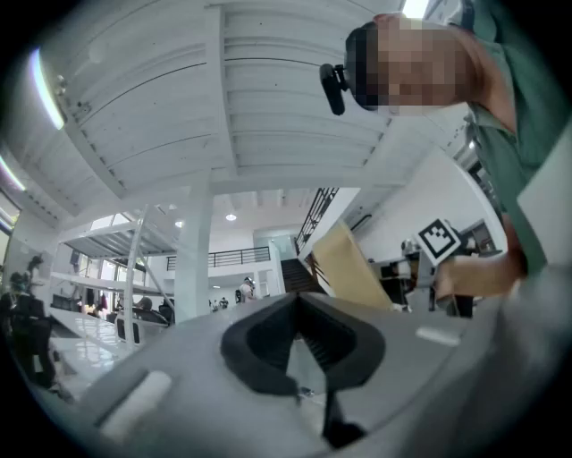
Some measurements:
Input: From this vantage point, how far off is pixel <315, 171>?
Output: around 1.86 m
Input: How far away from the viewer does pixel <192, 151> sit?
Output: around 1.32 m
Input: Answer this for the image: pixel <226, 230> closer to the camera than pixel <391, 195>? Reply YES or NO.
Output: NO
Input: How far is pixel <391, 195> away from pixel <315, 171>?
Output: around 2.42 m
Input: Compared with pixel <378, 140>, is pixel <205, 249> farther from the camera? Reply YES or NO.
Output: NO
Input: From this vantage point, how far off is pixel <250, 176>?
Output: around 1.64 m
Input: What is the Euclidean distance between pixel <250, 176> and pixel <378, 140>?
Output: around 1.96 m
